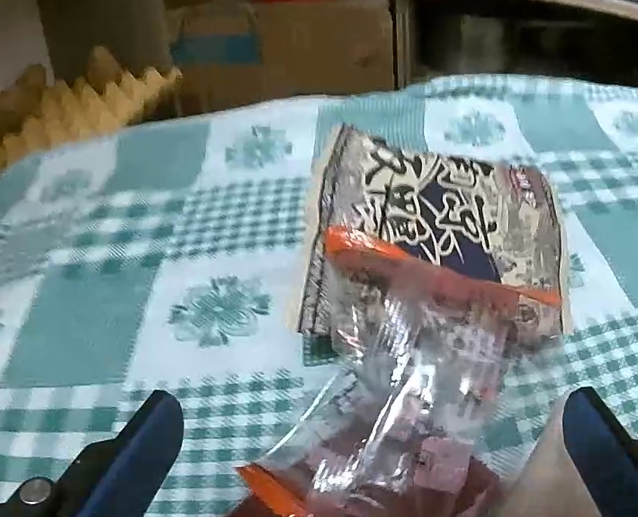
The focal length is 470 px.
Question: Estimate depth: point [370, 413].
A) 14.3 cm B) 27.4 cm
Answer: A

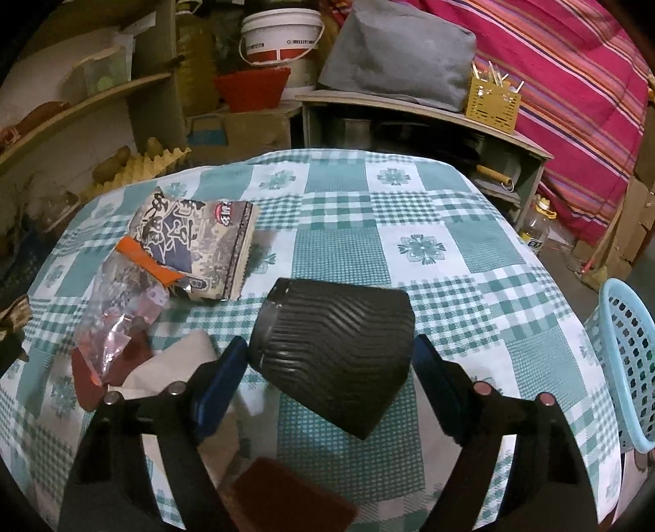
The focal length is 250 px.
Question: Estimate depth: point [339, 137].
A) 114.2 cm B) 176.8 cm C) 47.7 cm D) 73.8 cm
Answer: D

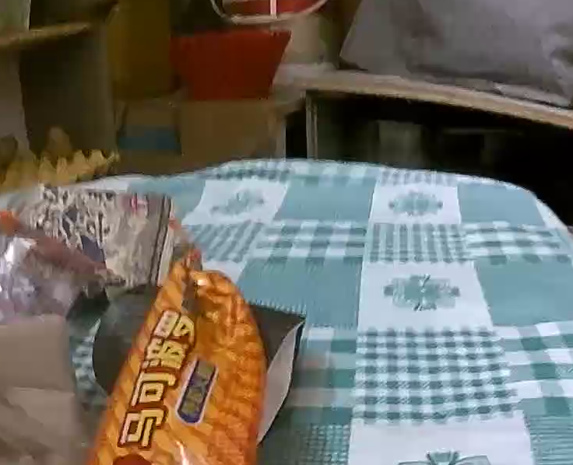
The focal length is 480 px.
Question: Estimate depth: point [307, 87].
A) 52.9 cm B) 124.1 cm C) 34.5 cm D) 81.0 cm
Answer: D

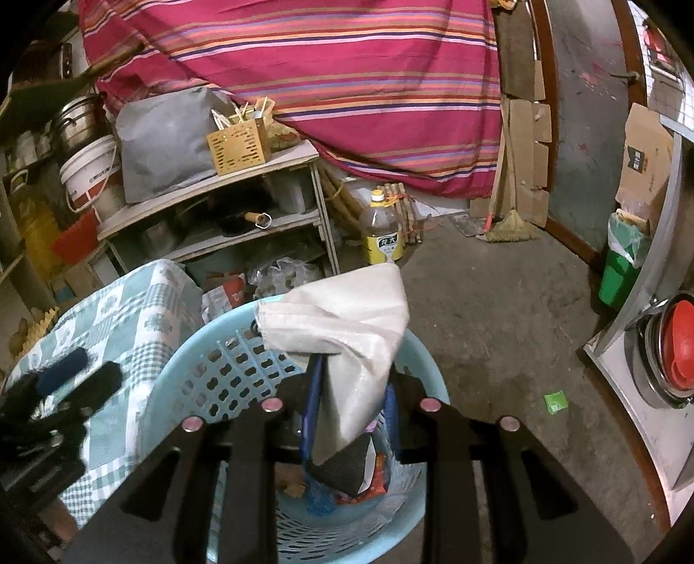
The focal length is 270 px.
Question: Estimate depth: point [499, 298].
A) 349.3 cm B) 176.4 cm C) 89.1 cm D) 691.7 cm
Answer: C

